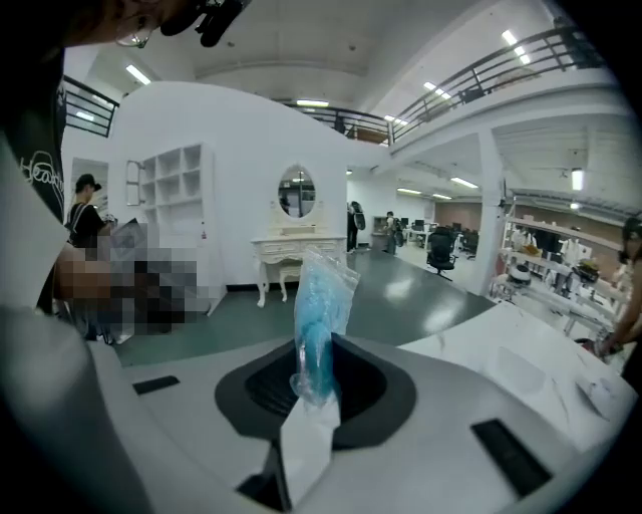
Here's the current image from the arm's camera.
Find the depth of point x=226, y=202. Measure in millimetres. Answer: 1603 millimetres
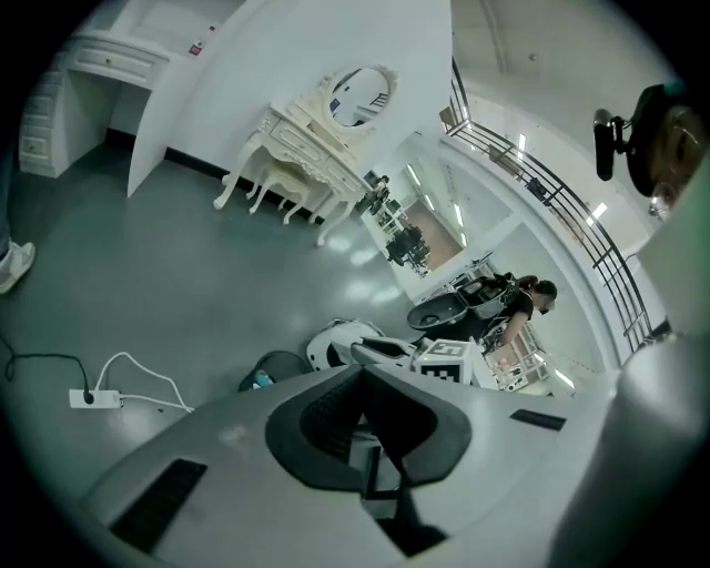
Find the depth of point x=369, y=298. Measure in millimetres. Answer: 1886 millimetres
